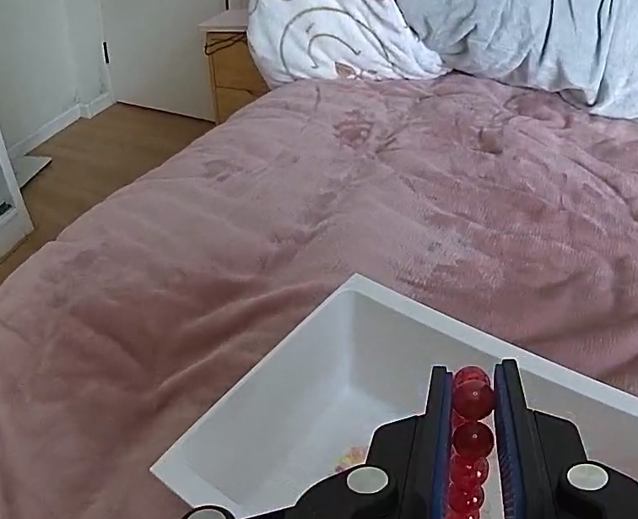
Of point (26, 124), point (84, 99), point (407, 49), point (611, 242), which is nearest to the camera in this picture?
point (611, 242)

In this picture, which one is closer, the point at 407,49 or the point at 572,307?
the point at 572,307

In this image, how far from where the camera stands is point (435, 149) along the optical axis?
2.169 feet

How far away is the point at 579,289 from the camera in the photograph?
460 millimetres

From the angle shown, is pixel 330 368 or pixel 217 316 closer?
pixel 330 368

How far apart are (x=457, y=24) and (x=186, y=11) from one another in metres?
1.45

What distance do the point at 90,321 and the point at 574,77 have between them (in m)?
0.77

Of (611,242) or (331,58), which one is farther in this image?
(331,58)

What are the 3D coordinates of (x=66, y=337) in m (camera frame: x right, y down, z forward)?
(-0.214, 0.063, 0.391)

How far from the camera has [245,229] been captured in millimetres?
512

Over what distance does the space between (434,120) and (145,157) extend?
1.47m

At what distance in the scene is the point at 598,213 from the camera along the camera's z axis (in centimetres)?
55.5

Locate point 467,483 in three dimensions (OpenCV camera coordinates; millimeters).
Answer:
(34, 56, 117)

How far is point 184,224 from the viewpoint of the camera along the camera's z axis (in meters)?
0.51

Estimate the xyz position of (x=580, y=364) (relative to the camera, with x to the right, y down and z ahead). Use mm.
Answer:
(213, 90, 385)

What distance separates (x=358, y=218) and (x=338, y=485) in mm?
469

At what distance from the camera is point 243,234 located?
0.51 m

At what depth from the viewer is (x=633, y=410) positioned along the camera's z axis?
9.49 inches

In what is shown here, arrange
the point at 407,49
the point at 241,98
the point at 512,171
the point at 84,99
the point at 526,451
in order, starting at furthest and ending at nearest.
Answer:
the point at 84,99, the point at 241,98, the point at 407,49, the point at 512,171, the point at 526,451

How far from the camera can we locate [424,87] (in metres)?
0.82

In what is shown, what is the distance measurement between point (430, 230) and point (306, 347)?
0.26 meters

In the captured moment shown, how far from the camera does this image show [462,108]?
0.76m

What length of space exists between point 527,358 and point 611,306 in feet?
0.72
